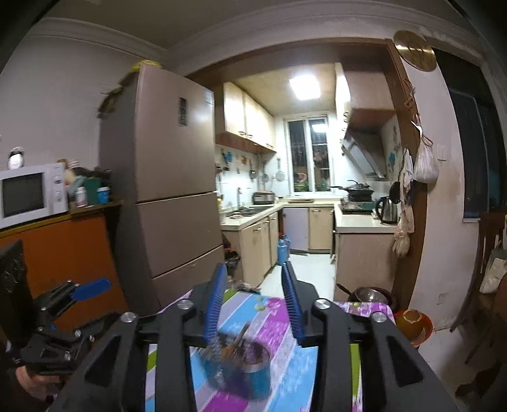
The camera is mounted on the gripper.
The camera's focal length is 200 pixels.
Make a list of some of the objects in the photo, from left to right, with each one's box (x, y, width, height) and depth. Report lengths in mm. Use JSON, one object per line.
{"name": "large brown refrigerator", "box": [99, 65, 125, 250], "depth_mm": 777}
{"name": "blue utensil container", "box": [199, 333, 72, 67], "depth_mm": 244}
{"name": "silver toaster", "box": [252, 191, 23, 13], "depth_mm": 3067}
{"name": "blue utensil container", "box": [277, 239, 12, 27], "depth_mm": 2623}
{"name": "metal pot", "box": [330, 180, 44, 22], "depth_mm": 1746}
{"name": "metal pot", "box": [337, 283, 61, 30], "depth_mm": 1195}
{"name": "range hood", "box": [342, 127, 44, 53], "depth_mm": 1613}
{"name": "electric kettle", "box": [375, 196, 23, 28], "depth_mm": 1261}
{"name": "white plastic bag", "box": [392, 229, 18, 29], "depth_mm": 972}

